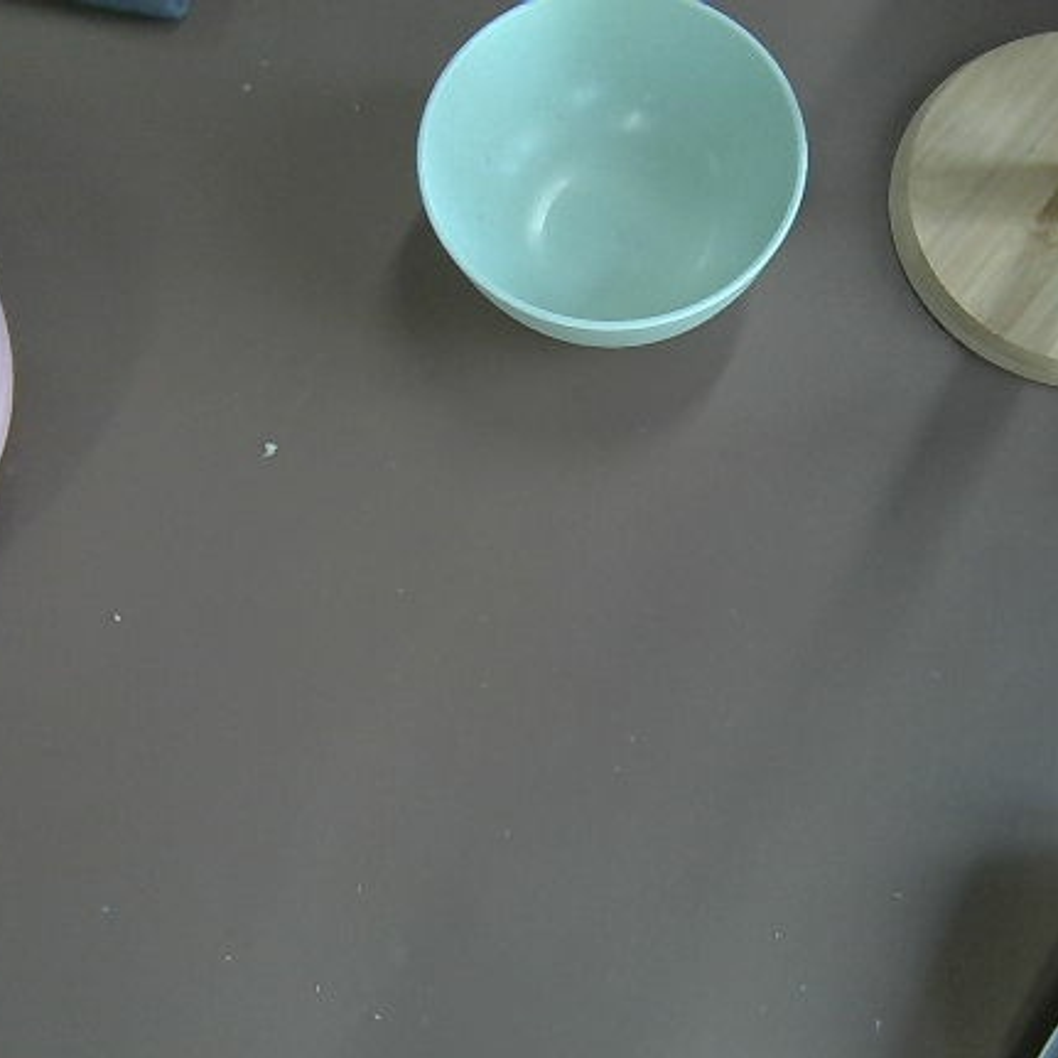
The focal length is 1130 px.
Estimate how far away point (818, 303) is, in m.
0.439
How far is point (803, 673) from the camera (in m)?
0.406
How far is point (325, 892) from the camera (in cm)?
39.0
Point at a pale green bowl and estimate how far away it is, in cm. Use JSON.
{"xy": [612, 146], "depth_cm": 43.7}
